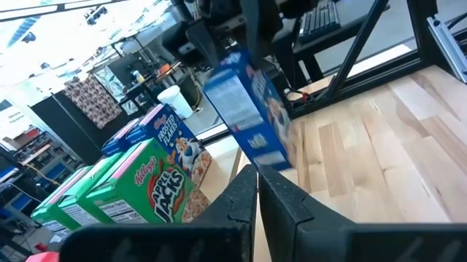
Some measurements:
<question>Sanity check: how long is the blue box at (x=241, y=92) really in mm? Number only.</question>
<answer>126</answer>
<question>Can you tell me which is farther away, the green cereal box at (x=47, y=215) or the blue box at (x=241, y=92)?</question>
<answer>green cereal box</answer>
